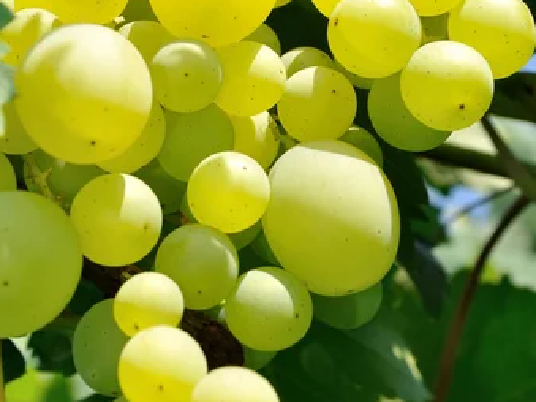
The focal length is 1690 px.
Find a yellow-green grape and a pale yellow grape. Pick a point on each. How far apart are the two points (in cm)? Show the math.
Yellow-green grape: at (10, 265), depth ≈ 23.5 cm
Pale yellow grape: at (84, 94), depth ≈ 23.6 cm
Gap across the image ≈ 2.6 cm
Depth gap = 23.6 - 23.5 = 0.1 cm
Distance = √(gap across the image² + depth gap²) = √(2.6² + 0.1²) = 2.6 cm
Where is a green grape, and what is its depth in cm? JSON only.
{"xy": [332, 217], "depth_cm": 25.4}
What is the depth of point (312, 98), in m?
0.271
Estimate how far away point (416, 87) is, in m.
0.266
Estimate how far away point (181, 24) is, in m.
0.264
